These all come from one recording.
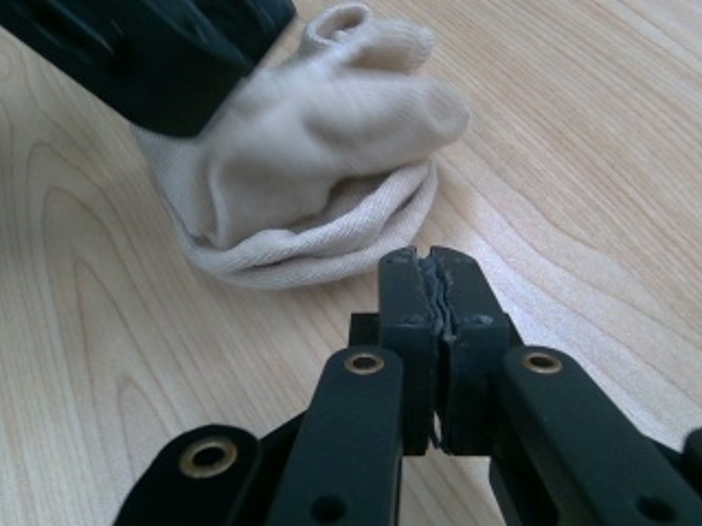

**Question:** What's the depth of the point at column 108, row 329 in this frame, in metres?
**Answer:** That's 0.151 metres.

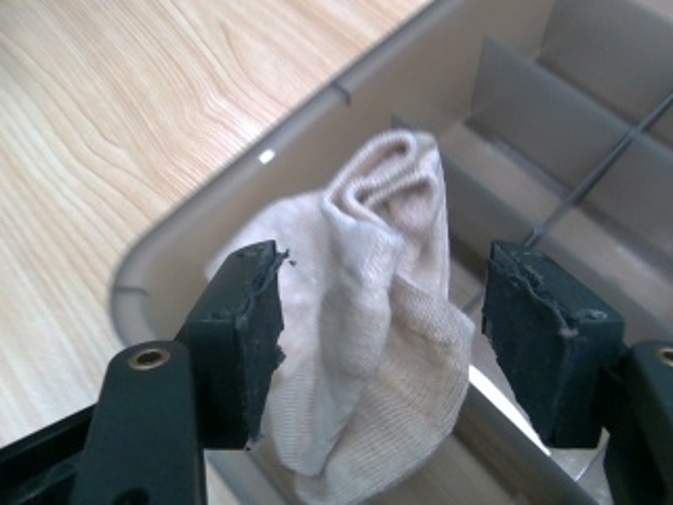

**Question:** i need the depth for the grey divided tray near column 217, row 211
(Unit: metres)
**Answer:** 0.147 metres, roughly.

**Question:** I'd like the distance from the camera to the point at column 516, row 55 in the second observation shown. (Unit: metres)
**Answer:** About 0.195 metres.

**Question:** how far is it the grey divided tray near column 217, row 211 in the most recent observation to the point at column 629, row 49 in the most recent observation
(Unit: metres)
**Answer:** That's roughly 0.211 metres.

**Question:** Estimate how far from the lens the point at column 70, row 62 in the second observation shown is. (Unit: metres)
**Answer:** About 0.282 metres.

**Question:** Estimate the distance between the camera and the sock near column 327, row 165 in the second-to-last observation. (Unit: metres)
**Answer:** Maybe 0.128 metres.

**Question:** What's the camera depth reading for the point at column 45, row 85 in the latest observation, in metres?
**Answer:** Looks like 0.277 metres.

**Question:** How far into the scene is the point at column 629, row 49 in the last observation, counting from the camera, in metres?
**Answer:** It's roughly 0.216 metres from the lens.

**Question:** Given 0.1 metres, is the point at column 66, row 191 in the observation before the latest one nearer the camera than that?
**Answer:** no

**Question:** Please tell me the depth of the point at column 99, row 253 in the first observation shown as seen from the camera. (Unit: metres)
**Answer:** Roughly 0.166 metres.

